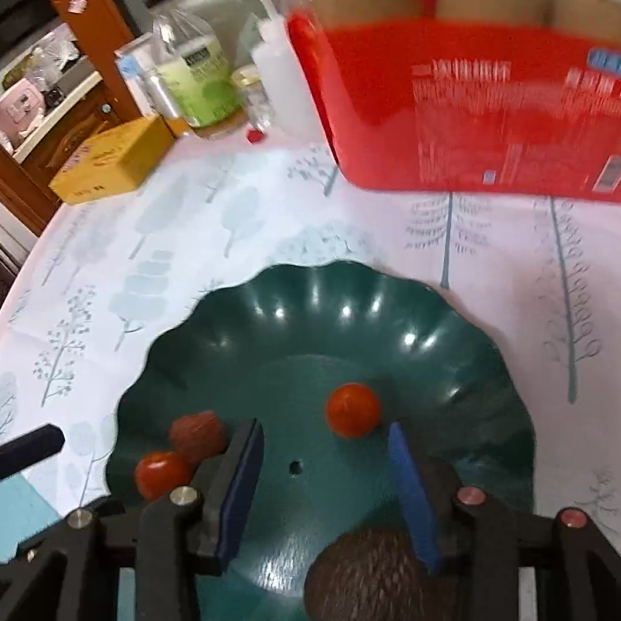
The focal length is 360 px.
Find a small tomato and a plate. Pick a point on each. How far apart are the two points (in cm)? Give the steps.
Small tomato: at (354, 408), depth ≈ 16.8 cm
Plate: at (325, 293), depth ≈ 21.2 cm
Difference across the image ≈ 6.1 cm
Depth difference = 21.2 − 16.8 = 4.4 cm
Distance = √(difference across the image² + depth difference²) = √(6.1² + 4.4²) = 7.5 cm
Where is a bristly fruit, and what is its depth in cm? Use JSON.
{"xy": [376, 587], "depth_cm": 10.7}
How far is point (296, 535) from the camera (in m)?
0.17
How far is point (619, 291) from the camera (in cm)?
18.7
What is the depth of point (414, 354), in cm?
19.1
